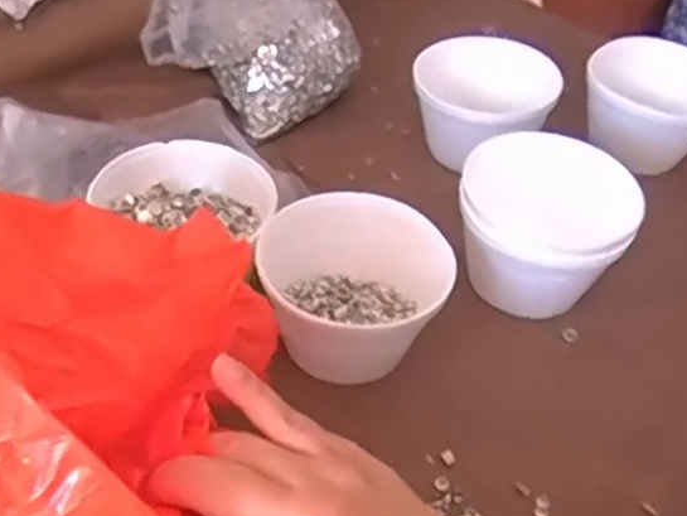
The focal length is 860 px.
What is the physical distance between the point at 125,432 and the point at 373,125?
453 mm

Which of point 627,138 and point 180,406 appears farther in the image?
point 627,138

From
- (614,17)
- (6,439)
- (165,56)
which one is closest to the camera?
(6,439)

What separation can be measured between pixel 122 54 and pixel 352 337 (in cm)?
38.0

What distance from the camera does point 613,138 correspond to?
2.531 feet

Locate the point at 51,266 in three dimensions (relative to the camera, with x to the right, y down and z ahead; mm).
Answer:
(-134, 4, 394)

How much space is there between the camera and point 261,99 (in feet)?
2.520

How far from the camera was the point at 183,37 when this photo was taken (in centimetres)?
70.4

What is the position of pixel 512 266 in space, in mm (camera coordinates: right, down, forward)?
(117, 6, 592)

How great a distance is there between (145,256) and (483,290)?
30.4 centimetres

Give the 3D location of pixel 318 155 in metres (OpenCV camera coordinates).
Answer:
(-0.022, -0.091, 0.763)

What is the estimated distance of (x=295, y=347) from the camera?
56.1 cm

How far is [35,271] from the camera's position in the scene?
387 mm

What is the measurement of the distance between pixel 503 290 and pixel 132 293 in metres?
0.313

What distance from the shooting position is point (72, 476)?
0.302 meters

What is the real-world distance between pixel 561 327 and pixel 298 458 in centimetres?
31.5

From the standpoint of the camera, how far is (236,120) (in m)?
0.785

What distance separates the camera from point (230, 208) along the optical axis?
62.6 centimetres

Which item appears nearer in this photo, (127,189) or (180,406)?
(180,406)

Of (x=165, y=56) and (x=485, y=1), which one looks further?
(x=485, y=1)

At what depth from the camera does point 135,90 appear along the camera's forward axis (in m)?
0.768

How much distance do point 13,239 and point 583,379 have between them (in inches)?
15.75

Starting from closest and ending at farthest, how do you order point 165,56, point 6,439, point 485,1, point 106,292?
point 6,439 → point 106,292 → point 165,56 → point 485,1
